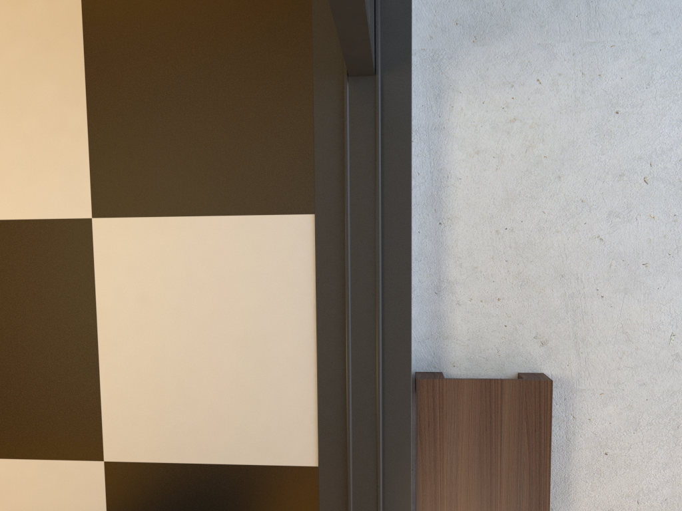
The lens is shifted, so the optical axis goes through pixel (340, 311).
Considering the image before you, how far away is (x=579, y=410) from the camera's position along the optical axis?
161 centimetres

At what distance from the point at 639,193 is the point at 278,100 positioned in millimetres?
968

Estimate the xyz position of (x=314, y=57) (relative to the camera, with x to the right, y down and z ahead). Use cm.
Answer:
(-7, -63, 146)

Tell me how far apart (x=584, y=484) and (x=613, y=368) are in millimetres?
333

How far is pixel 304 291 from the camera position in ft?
4.98

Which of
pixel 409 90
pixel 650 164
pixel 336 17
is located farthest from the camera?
pixel 650 164

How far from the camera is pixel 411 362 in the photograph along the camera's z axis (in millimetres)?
1505

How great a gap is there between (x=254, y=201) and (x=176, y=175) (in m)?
0.21

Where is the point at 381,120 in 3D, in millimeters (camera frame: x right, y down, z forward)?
(100, -471, 1454)

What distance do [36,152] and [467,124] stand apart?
114 centimetres

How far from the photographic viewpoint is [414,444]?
5.46 ft

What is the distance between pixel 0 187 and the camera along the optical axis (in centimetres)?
157

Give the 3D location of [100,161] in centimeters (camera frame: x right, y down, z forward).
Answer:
(-63, -39, 154)

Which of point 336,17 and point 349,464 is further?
point 349,464

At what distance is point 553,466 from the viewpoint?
1633 mm

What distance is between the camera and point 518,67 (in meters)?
1.54

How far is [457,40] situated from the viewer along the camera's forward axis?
1.55 meters

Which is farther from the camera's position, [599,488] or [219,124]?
[599,488]

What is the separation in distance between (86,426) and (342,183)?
3.14 ft

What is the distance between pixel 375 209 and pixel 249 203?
1.07ft

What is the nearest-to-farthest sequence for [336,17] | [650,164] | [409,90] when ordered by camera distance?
[336,17] → [409,90] → [650,164]

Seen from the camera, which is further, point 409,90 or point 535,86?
point 535,86

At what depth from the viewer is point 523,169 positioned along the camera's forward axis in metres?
1.57
